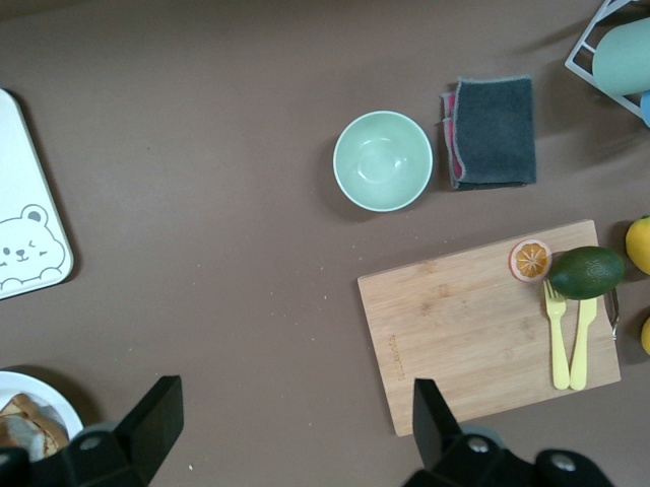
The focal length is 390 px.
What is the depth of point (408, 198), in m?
0.481
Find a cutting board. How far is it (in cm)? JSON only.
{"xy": [454, 322], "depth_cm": 53.6}
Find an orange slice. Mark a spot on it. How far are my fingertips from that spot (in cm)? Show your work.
Where the fingertips would meet: at (301, 388), depth ~ 16.4 cm
Orange slice: at (531, 258), depth ~ 52.3 cm
Forward = object depth - fingertip depth = 52.3 - 16.4 = 35.9 cm
Right of the fingertips ~ 28.4 cm
Down from the fingertips ~ -4.2 cm
Straight-line distance = sqrt(forward**2 + right**2 + down**2) = sqrt(35.9**2 + 28.4**2 + (-4.2)**2) = 46.0 cm
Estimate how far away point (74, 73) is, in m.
0.508
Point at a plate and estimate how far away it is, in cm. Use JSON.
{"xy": [53, 405], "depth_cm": 53.3}
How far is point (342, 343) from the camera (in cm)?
55.3
